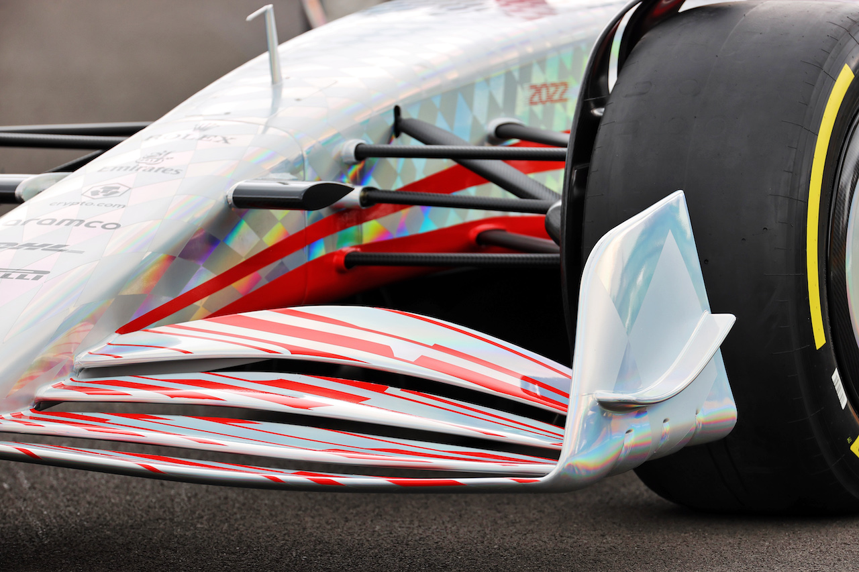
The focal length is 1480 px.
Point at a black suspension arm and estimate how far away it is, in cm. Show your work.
Position in the image: (460, 152)
Edge pixels: (355, 150), (566, 153)
Size in the image = sqrt((566 - 355)**2 + (153 - 150)**2) = 211 px
Real size ~ 29.9 cm
Depth = focal length * real size / size in the image = 1480 * 29.9 / 211 = 209.7 cm
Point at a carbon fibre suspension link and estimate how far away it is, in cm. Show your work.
Position in the image: (478, 165)
Edge pixels: (397, 119), (553, 201)
Size in the image = sqrt((553 - 397)**2 + (201 - 119)**2) = 176 px
Real size ~ 26.9 cm
Depth = focal length * real size / size in the image = 1480 * 26.9 / 176 = 226.2 cm
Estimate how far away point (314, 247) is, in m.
2.142
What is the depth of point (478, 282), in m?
2.487
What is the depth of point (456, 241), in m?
2.393
